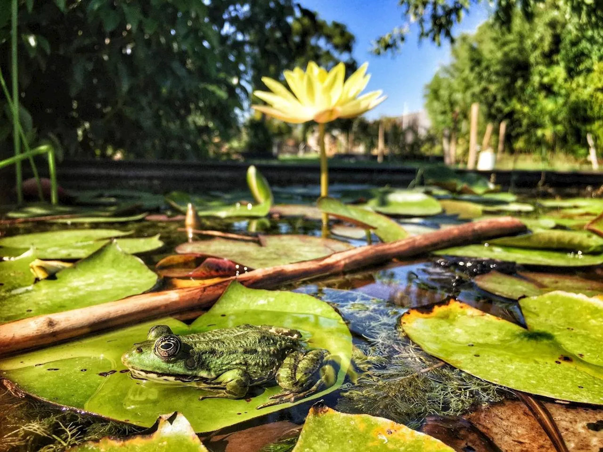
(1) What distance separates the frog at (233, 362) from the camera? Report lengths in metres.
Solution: About 0.180 metres.
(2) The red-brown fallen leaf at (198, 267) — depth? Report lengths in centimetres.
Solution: About 27.0 centimetres.
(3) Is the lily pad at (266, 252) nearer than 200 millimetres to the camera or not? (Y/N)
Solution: N.
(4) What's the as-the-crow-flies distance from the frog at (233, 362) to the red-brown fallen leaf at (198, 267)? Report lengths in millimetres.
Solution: About 98 millimetres.
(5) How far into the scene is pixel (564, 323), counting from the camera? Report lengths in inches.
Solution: About 8.5 inches.
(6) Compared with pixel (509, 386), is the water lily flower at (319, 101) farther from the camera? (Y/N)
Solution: Y.
